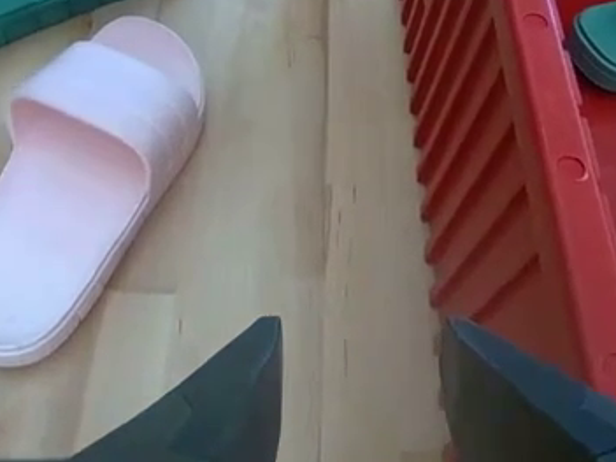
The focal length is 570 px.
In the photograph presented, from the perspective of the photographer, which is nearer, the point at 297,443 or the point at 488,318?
the point at 488,318

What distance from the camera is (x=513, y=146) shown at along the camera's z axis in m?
0.24

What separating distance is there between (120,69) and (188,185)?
8.4cm

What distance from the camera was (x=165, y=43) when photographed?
40.1 cm

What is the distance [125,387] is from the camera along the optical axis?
32.0 centimetres

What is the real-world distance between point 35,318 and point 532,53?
0.27m

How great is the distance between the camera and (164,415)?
0.07 m

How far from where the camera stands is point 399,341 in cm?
35.3

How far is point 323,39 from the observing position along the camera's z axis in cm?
46.7

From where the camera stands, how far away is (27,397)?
0.31 metres

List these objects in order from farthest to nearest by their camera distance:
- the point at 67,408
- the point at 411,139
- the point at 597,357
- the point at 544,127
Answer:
the point at 411,139
the point at 67,408
the point at 544,127
the point at 597,357

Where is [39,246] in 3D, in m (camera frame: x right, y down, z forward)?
(-0.151, 0.009, 0.322)

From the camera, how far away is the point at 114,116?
33.3cm

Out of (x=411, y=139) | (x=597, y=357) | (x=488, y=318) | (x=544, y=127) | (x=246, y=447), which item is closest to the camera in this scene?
(x=246, y=447)

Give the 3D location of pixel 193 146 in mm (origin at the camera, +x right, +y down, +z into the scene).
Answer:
(-78, -57, 392)

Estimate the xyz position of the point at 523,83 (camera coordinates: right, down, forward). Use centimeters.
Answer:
(7.5, -5.1, 19.8)

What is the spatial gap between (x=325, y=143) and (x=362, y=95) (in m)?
0.06

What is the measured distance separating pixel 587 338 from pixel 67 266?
0.27 m

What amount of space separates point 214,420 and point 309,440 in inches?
10.67

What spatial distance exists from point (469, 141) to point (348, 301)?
12.4 centimetres

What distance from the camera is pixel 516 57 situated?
0.667 feet

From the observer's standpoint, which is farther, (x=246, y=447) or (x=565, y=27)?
(x=565, y=27)

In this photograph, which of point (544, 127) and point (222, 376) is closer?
point (222, 376)
